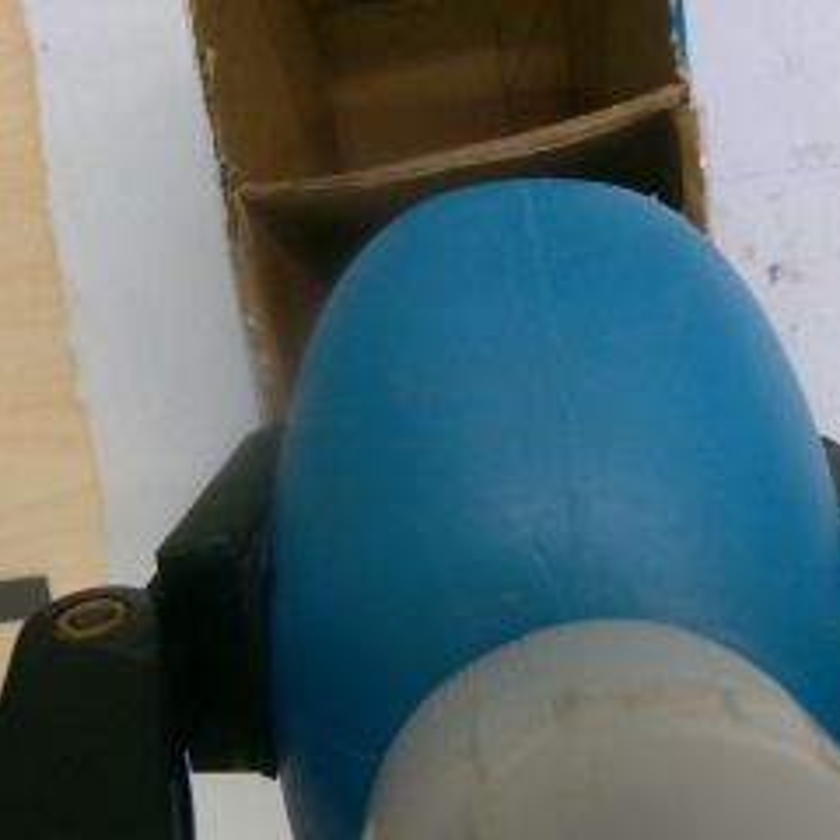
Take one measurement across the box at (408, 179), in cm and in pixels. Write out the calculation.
True size ≈ 9.9 cm
Edge pixels: (227, 209), (697, 134)
Apparent size = √((697 − 227)² + (209 − 134)²) = 476 px
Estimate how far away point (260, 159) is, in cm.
18.6
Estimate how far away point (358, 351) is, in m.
0.08
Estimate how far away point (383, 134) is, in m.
0.31
